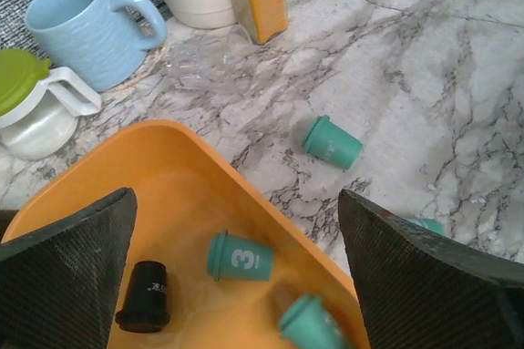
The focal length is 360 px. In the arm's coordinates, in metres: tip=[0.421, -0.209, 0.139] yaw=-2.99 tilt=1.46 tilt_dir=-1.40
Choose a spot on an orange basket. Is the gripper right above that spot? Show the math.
Orange basket: pixel (191, 197)
Spot straight below the gripper: (262, 266)
Offset right in the image ≈ -0.060 m
Offset up in the image ≈ 0.068 m
Image right, in the arm's axes = (cos(yaw), sin(yaw)) = (cos(-2.99), sin(-2.99)) = (-0.989, -0.151)
Image up, in the arm's axes = (-sin(yaw), cos(yaw)) = (0.151, -0.989)
Move = offset right × image right + offset up × image up = -0.060 × (-0.989, -0.151) + 0.068 × (0.151, -0.989) = (0.070, -0.058) m
Target = tip + move = (0.421, -0.209) + (0.070, -0.058) = (0.491, -0.267) m
Length of the move = √(0.070² + (-0.058)²) = 0.091 m
Lined up (within 0.02 m)? 0.091 ≥ 0.02, so no
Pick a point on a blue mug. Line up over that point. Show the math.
Blue mug: pixel (80, 22)
Spot straight below the gripper: (262, 266)
Offset right in the image ≈ -0.153 m
Offset up in the image ≈ 0.217 m
Image right, in the arm's axes = (cos(yaw), sin(yaw)) = (cos(-2.99), sin(-2.99)) = (-0.989, -0.151)
Image up, in the arm's axes = (-sin(yaw), cos(yaw)) = (0.151, -0.989)
Move = offset right × image right + offset up × image up = -0.153 × (-0.989, -0.151) + 0.217 × (0.151, -0.989) = (0.184, -0.192) m
Target = tip + move = (0.421, -0.209) + (0.184, -0.192) = (0.605, -0.401) m
Length of the move = √(0.184² + (-0.192)²) = 0.266 m
Lined up to begin with (within 0.02 m)? 0.266 ≥ 0.02, so no
